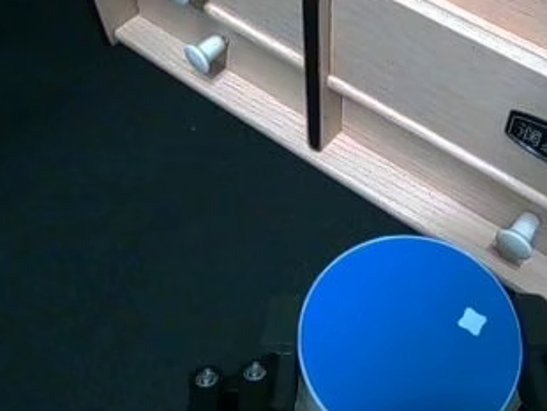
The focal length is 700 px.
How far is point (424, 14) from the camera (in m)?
0.188
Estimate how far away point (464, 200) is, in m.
0.242
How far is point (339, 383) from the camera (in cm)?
14.5
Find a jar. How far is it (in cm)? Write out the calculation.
Pixel: (410, 346)
Opposite edges: (297, 349), (521, 364)
Span in pixels = √((521 - 297)² + (364 - 349)²) = 225 px
Actual span ≈ 4.8 cm
Depth = focal length × actual span / span in pixels = 700 × 4.8 / 225 = 14.9 cm
